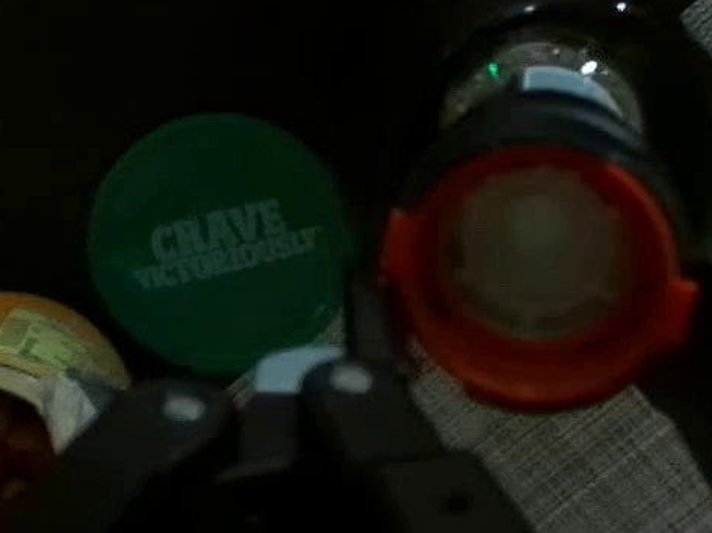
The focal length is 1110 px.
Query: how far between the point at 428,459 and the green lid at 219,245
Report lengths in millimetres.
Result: 276 mm.
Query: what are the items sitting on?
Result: A dark surface, with a grey woven-looking mat showing in places.
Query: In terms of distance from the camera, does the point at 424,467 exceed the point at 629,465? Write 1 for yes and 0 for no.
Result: 0
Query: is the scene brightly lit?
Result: No, it's quite dark.
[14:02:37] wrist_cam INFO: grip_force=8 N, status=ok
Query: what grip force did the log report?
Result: 8 N
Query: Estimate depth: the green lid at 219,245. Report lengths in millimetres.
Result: 374 mm.
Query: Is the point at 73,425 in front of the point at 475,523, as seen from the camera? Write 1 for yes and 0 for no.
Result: 0
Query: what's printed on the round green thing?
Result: Crave Victoriously
